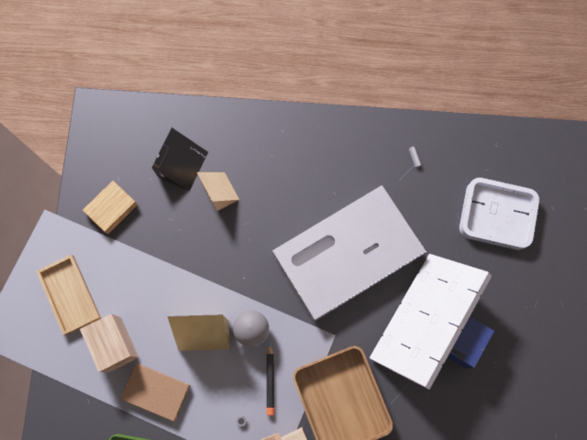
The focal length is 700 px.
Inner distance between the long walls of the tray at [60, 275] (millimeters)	46 mm
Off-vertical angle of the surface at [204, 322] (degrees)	24 deg
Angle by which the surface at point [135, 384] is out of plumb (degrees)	90 deg
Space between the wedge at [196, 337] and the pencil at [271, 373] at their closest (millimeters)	53 mm
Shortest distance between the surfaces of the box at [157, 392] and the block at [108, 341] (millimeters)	7 mm
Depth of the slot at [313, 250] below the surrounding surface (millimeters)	16 mm
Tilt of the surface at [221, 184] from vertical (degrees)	33 deg
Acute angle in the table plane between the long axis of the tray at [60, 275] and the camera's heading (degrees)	27 deg
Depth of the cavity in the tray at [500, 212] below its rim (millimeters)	13 mm
